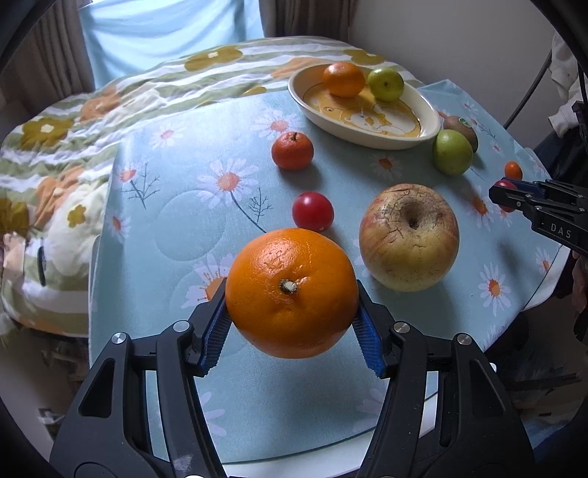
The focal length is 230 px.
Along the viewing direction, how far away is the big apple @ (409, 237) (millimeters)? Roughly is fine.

117 mm.

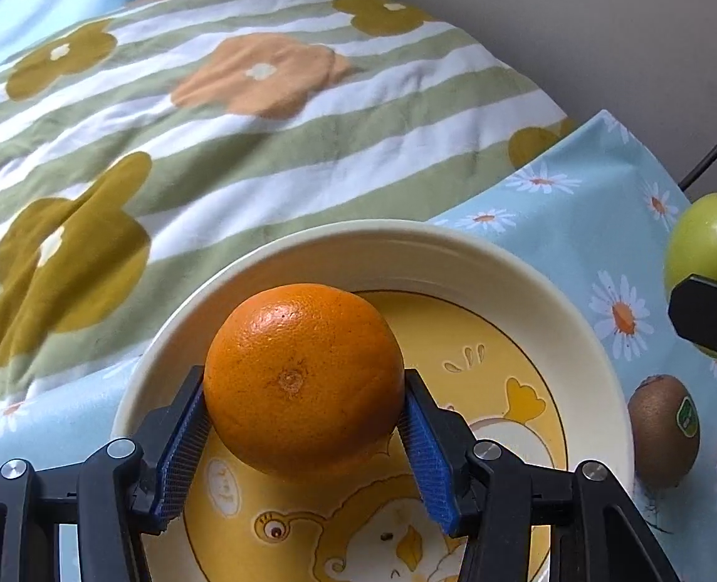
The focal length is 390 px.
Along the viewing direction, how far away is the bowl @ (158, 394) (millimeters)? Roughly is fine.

116 mm.

